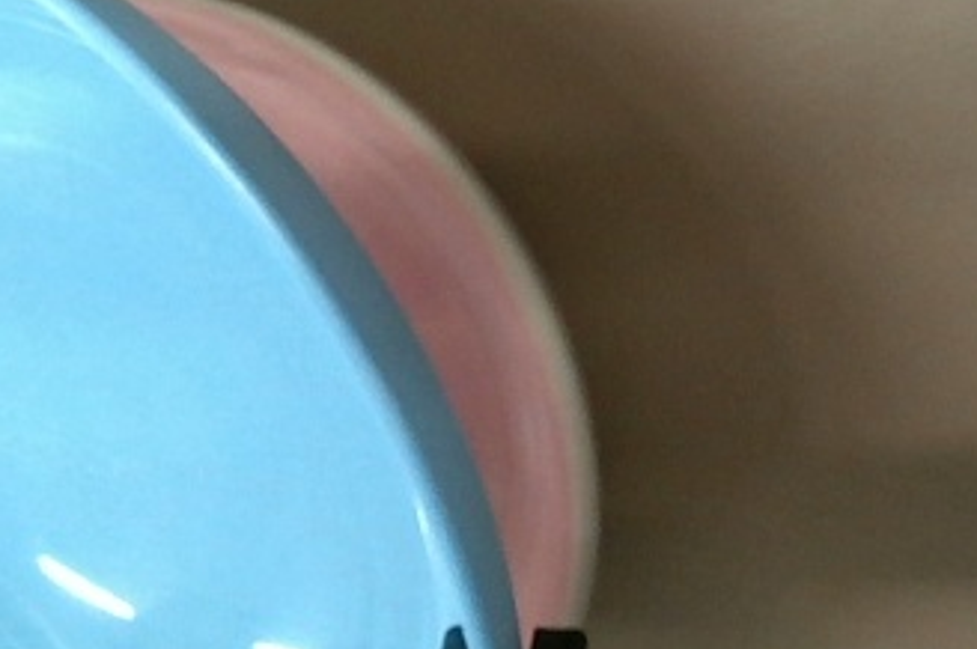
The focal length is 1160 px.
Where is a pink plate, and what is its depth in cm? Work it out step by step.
Pixel: (522, 367)
Edge pixels: (264, 17), (591, 560)
Apparent span = sqrt((591 - 264)**2 + (560 - 17)**2) = 634 px
Actual span ~ 13.5 cm
Distance = focal length * actual span / apparent span = 1160 * 13.5 / 634 = 24.7 cm
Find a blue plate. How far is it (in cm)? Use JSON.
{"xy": [25, 367], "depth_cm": 18.8}
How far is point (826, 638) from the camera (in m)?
0.247
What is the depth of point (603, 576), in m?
0.265
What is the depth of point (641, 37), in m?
0.221
